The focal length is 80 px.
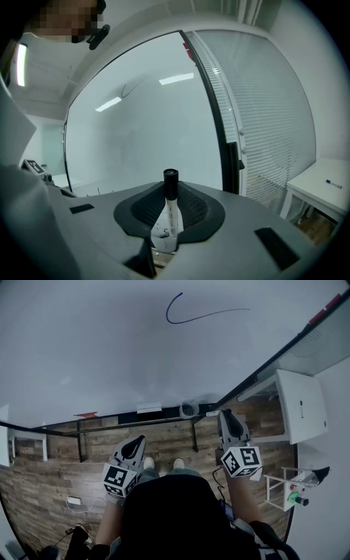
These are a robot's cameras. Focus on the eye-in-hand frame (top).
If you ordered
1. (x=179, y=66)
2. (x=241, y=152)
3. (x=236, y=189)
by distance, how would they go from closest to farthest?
(x=236, y=189), (x=179, y=66), (x=241, y=152)

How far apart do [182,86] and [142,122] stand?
14.7cm

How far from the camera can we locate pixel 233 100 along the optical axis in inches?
16.04

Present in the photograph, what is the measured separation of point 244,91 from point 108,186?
0.856 metres

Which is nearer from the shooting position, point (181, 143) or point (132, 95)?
point (181, 143)

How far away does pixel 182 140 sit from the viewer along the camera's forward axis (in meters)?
0.187

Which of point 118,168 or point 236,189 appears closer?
point 236,189

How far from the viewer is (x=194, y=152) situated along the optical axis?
0.180m

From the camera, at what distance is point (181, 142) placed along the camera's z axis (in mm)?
188

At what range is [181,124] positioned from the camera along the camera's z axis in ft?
0.623

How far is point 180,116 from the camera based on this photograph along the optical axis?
0.628ft

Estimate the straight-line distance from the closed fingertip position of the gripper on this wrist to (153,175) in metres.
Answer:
0.111

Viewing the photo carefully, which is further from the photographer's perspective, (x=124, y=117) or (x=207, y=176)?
(x=124, y=117)

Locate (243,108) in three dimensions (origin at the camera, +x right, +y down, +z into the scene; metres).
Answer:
(0.407, -0.190, 0.388)

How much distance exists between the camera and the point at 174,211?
3.85 inches

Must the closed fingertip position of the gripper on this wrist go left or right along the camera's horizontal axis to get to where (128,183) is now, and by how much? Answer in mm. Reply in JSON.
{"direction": "left", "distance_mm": 134}

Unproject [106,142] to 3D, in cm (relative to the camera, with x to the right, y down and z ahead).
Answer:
(-24.5, 0.7, 24.9)

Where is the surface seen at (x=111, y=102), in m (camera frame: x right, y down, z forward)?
(-0.247, -0.146, 0.257)

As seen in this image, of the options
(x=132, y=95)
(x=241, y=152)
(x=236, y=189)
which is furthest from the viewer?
(x=241, y=152)

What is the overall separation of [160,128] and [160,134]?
0.017 m

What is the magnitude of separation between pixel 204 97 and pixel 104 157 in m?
0.377

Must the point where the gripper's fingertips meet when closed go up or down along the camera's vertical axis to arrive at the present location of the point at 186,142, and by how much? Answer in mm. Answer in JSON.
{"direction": "up", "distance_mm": 49}

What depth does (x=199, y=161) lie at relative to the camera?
0.577 feet

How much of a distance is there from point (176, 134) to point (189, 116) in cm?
5.0

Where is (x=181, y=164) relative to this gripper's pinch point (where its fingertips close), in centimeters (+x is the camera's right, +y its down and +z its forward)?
(2.2, 0.4, 7.9)

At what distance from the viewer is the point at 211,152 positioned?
0.560 ft

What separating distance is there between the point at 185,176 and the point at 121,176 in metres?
0.207
